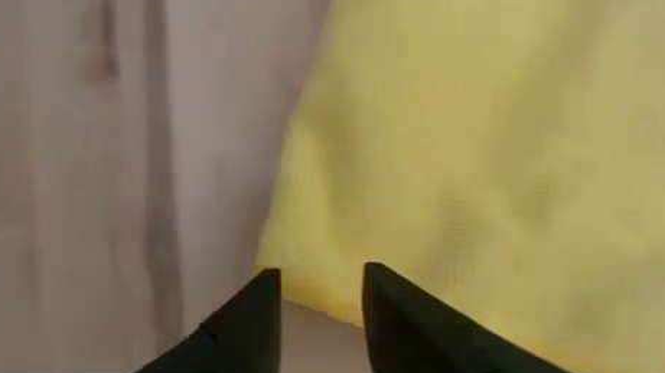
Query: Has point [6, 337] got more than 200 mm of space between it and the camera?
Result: no
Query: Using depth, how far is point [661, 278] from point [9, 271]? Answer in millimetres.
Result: Approximately 195 mm.
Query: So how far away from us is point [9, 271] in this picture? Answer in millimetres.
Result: I'd say 130 mm.
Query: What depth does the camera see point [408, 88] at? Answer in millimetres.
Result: I'd say 136 mm.
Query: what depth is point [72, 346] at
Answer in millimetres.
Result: Roughly 130 mm.
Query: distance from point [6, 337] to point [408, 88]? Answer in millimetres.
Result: Straight line: 139 mm.
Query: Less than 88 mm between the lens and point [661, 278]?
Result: no
